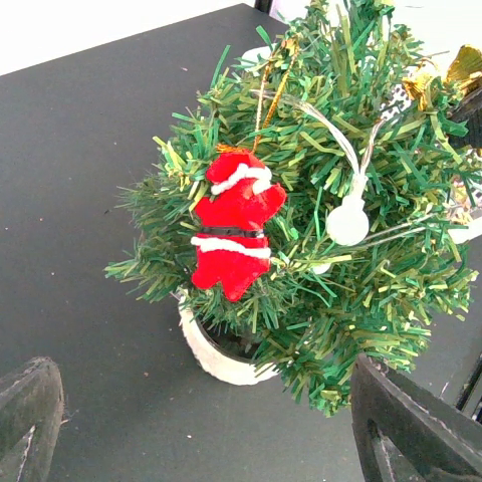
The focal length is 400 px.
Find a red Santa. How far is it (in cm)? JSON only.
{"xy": [232, 251], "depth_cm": 14.9}
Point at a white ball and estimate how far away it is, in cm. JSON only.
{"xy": [346, 223], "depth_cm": 14.4}
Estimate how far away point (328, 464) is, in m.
0.32
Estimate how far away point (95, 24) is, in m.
0.65
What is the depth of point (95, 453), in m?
0.30
